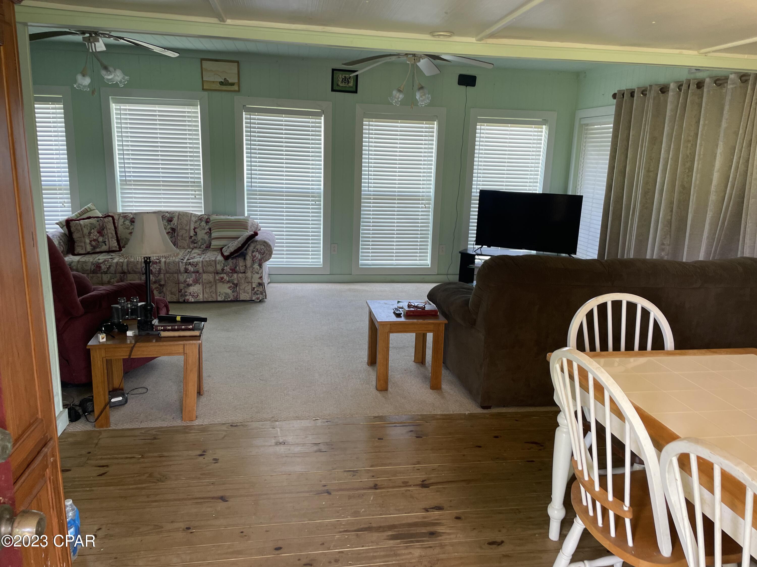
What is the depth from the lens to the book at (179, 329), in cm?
315.5
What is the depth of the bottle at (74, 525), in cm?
205.4
